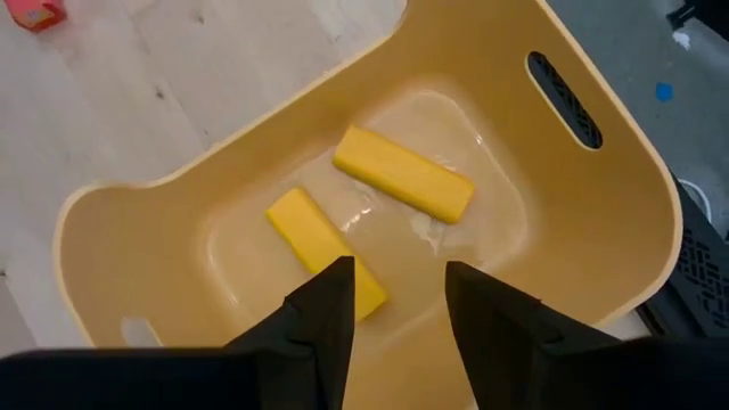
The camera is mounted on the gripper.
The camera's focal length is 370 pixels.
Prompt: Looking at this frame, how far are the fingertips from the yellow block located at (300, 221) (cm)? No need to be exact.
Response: Estimated at 10 centimeters.

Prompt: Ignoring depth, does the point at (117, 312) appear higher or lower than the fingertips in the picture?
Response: In the picture, the point at (117, 312) appears lower than the fingertips.

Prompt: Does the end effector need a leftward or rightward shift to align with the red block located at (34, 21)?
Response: That's left.

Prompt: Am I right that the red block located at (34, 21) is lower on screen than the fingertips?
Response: No.

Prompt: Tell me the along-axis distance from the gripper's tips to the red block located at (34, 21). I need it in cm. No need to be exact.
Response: Approx. 14 centimeters.

